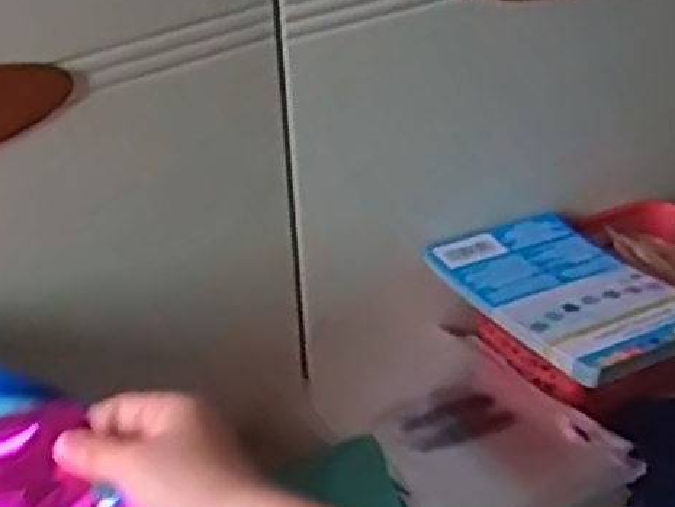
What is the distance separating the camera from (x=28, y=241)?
68.7cm

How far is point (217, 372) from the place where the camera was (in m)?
0.743

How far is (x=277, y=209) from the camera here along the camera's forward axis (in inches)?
28.85

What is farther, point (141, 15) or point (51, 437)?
point (141, 15)

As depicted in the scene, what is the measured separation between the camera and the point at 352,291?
2.868ft

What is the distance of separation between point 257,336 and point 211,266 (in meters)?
0.064

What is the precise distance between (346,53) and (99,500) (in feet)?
1.785

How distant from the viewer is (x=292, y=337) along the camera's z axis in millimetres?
782

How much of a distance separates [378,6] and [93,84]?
0.216 m

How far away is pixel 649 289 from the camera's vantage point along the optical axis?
781 millimetres

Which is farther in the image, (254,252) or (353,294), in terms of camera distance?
(353,294)

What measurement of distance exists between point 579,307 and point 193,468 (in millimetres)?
358

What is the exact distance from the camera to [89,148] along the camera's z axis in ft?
2.200

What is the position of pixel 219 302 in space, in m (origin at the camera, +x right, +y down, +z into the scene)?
(-0.078, 0.033, 0.736)

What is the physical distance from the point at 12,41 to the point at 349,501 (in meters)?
0.386

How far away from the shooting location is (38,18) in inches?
29.85

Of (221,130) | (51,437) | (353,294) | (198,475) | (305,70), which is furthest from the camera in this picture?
(305,70)

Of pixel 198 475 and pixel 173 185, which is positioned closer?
pixel 198 475

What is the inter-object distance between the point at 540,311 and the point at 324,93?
326 millimetres

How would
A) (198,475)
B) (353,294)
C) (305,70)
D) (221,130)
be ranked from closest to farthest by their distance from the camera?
(198,475) < (221,130) < (353,294) < (305,70)

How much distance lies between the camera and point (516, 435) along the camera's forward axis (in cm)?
76.7

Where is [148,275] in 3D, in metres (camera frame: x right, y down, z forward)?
(-0.120, 0.014, 0.709)

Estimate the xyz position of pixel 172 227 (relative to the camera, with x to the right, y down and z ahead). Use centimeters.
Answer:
(-10.5, -1.7, 70.8)
